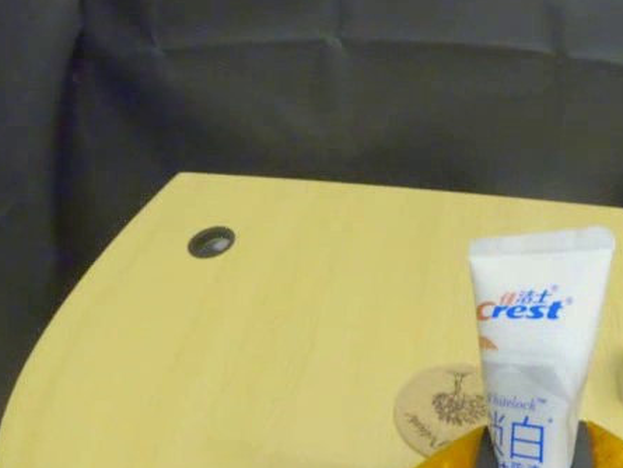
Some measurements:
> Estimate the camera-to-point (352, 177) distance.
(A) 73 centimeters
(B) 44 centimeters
(A)
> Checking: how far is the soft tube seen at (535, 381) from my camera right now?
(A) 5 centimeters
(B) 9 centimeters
(B)
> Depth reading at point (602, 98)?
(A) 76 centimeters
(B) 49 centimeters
(B)
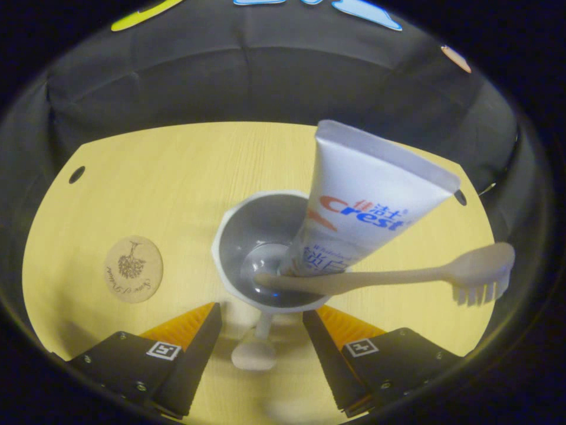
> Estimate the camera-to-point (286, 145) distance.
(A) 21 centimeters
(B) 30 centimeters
(B)
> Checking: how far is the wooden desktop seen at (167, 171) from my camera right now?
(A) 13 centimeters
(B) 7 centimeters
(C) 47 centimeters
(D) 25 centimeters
(D)
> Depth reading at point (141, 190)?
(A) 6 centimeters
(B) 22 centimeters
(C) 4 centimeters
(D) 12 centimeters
(B)
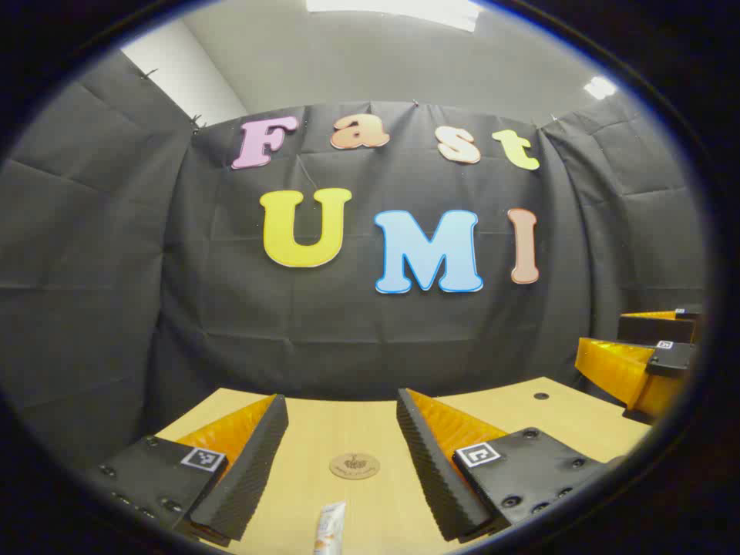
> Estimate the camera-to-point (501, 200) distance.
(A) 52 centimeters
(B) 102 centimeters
(B)
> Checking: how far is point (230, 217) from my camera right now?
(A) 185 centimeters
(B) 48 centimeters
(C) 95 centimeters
(C)
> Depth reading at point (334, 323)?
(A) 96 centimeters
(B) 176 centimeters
(A)
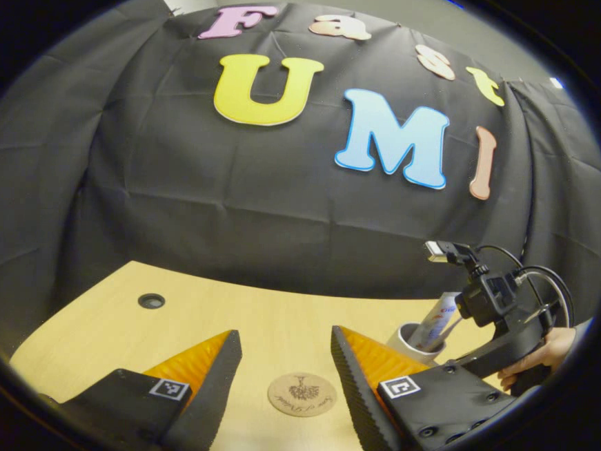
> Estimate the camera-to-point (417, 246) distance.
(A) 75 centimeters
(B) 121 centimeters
(A)
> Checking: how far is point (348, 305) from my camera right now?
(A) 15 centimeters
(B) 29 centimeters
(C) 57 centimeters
(C)
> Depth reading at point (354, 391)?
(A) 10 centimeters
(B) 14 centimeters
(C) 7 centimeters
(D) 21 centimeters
(C)
